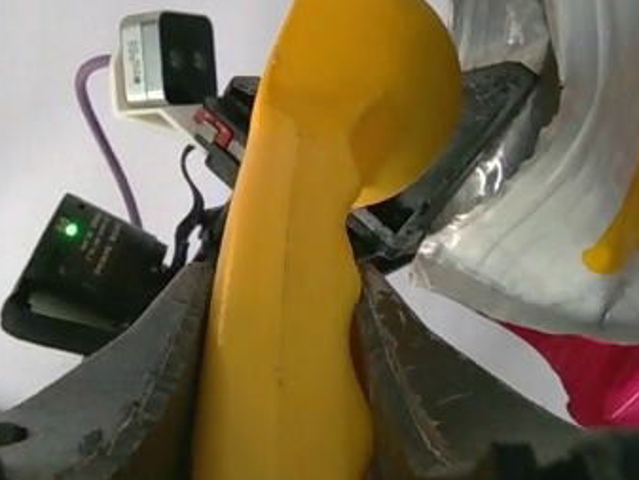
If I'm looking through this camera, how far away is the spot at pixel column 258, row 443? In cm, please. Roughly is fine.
10 cm
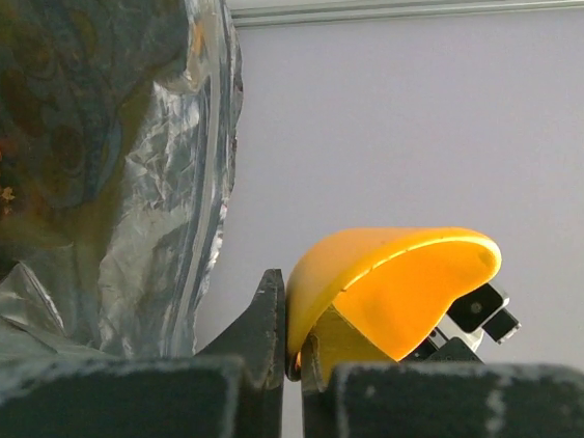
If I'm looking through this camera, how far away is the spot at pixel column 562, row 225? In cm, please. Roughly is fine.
77 cm
